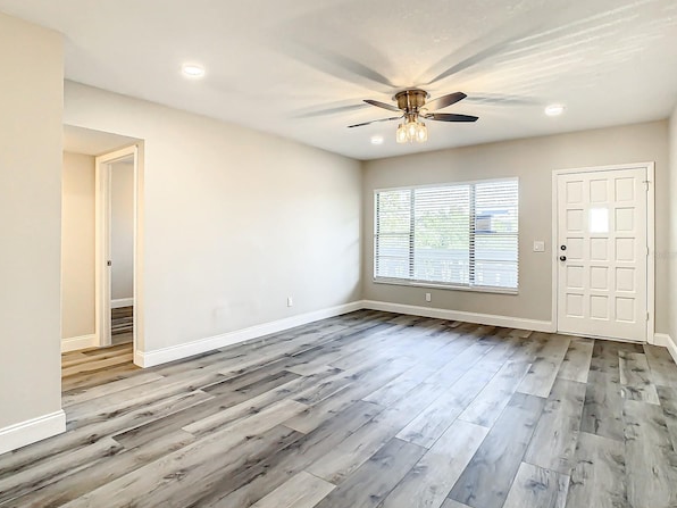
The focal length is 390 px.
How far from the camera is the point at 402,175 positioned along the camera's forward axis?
655cm

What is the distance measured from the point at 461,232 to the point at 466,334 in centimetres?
169

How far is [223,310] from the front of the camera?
15.0 feet

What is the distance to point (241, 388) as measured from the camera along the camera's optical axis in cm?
330

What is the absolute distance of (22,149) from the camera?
237cm

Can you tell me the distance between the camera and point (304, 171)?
571 cm

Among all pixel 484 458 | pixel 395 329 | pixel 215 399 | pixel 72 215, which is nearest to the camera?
pixel 484 458

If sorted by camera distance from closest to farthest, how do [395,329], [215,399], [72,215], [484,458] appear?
[484,458], [215,399], [72,215], [395,329]

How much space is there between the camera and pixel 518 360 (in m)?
4.08

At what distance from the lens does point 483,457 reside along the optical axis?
229 centimetres

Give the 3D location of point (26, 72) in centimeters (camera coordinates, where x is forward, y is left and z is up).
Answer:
(239, 195, 114)

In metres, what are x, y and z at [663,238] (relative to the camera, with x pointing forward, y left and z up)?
(4.58, -3.79, 0.19)

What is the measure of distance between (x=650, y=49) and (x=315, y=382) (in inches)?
143

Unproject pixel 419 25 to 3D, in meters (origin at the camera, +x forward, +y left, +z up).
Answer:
(2.50, -0.52, 1.47)

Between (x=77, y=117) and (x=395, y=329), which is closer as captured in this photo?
(x=77, y=117)

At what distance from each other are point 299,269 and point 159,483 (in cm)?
378

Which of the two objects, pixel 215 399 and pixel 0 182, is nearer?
pixel 0 182

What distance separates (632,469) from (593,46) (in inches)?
108

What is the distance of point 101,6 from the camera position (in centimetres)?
228

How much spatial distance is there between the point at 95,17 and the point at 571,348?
5406mm

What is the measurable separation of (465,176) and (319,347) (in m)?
3.41

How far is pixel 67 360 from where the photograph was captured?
4.04 meters
